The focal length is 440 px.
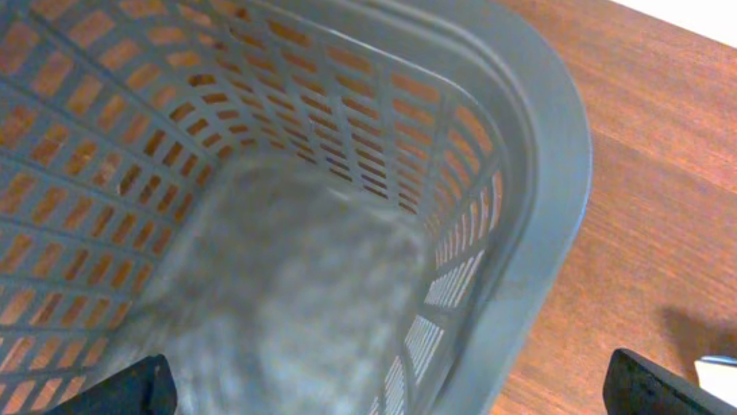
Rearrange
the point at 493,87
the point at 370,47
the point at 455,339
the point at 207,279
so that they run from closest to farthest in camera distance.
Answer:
the point at 455,339 → the point at 493,87 → the point at 370,47 → the point at 207,279

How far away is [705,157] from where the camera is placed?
409mm

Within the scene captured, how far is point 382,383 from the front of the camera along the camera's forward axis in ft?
1.211

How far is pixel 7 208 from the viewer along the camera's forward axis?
0.270m

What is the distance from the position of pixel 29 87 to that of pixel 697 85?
549 millimetres

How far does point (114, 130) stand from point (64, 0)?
91 millimetres

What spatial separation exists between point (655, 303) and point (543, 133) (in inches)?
13.20

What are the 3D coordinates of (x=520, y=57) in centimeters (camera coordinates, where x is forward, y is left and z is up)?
(15.0, -5.3, 5.2)

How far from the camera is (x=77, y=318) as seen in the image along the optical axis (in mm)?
360

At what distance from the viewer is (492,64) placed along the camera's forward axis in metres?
0.153

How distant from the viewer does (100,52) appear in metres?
0.268

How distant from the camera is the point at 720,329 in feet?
1.210

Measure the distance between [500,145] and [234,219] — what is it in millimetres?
319

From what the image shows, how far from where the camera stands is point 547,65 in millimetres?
148

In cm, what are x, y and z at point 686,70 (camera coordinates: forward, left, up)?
(43.4, -32.8, 14.1)

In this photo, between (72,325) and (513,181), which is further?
(72,325)

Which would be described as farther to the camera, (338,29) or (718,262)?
(718,262)

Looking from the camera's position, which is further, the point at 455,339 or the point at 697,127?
the point at 697,127

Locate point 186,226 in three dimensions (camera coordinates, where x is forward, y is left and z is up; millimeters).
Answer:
(425, 172, -18)

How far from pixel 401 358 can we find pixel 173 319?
0.214 m

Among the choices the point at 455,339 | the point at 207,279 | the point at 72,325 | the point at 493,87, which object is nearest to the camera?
the point at 455,339

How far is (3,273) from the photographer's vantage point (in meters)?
0.274

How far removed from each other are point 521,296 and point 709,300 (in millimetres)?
364
